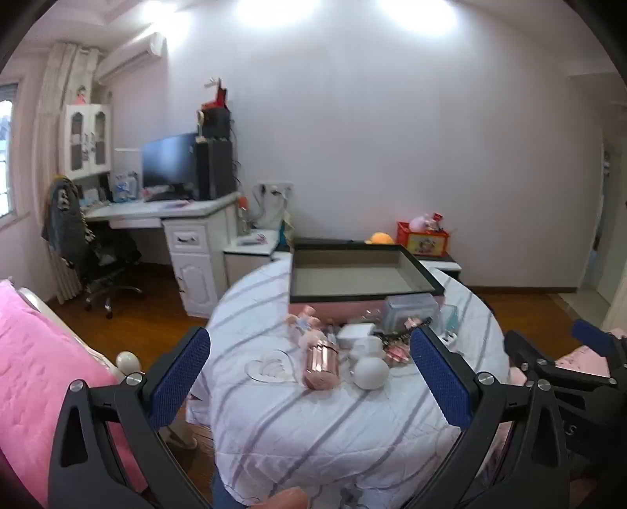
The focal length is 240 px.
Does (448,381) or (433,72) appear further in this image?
(433,72)

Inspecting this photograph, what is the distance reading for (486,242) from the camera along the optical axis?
5.102 ft

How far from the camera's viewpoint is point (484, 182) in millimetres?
1388

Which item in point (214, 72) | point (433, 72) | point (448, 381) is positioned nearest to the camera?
point (448, 381)

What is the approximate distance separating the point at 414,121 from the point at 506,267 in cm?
146.8

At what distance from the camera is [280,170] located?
5.107ft

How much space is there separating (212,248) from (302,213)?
671 millimetres

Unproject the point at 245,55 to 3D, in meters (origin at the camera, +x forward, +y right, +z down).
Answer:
(1.235, -0.451, -1.457)

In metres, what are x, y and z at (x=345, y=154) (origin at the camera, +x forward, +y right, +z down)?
(1.472, 0.244, -0.680)

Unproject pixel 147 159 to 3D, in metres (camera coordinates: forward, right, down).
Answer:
(1.444, -1.231, -0.754)

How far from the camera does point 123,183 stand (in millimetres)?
1668

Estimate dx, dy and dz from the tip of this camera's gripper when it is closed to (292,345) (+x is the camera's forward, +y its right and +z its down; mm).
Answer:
(216, -23, 97)

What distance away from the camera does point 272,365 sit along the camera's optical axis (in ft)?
1.006

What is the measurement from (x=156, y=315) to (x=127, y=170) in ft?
4.512

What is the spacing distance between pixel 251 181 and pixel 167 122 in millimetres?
927

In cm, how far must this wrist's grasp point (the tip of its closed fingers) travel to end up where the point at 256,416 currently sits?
19.5

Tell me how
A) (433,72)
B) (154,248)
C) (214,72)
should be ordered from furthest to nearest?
(154,248) → (214,72) → (433,72)

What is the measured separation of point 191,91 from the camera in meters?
1.364

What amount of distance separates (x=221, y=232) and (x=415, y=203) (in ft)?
4.250

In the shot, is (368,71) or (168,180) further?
(168,180)

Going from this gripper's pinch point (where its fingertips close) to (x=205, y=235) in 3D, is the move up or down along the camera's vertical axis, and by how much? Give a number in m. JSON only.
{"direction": "up", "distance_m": 0.151}

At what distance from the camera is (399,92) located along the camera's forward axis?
1.253 metres

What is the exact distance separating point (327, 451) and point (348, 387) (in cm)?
9.3

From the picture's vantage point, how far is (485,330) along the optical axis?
1.138 feet

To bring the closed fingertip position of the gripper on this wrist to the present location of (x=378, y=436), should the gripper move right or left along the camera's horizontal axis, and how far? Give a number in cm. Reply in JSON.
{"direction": "right", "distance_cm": 7.8}

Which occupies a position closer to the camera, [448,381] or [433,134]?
[448,381]

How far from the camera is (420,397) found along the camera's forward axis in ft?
0.806
